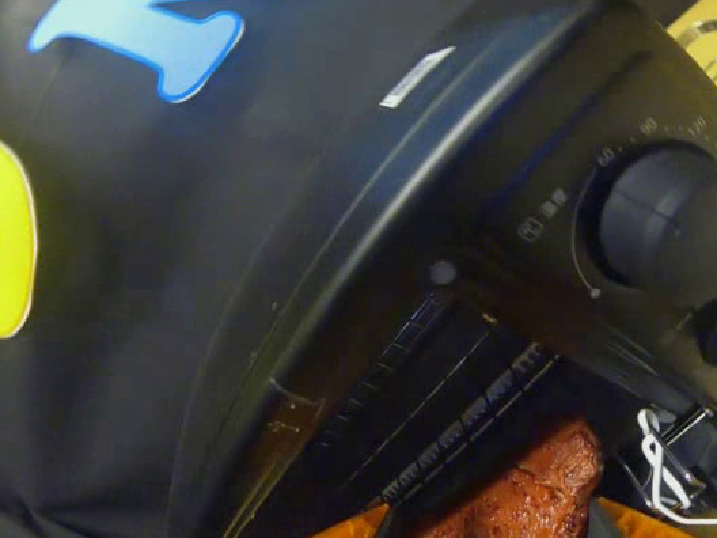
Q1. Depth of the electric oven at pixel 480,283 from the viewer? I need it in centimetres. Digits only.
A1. 8

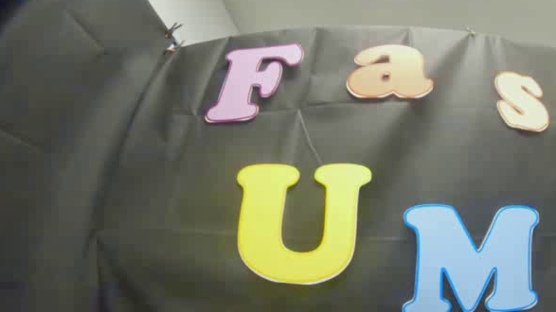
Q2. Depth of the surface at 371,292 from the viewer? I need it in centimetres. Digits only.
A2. 60

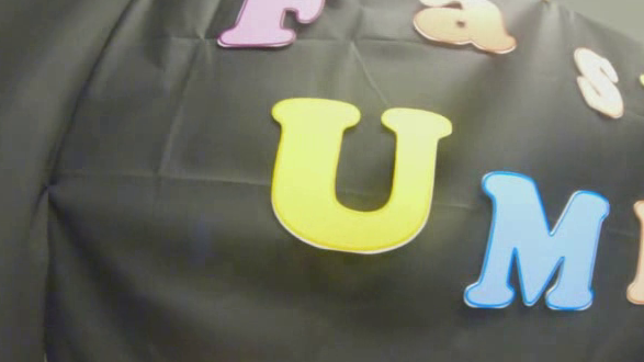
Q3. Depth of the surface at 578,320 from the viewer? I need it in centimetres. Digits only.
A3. 58

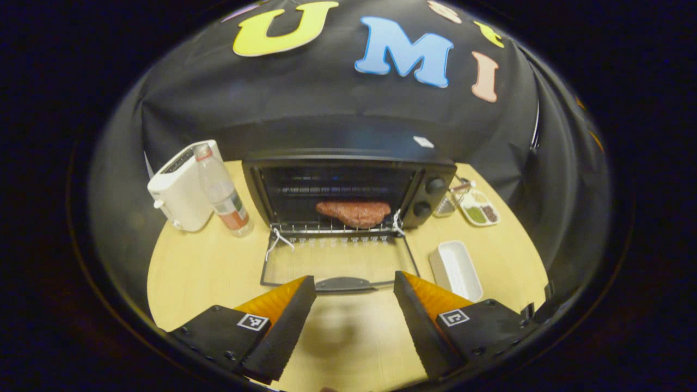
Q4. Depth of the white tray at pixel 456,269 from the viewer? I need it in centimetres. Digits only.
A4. 29

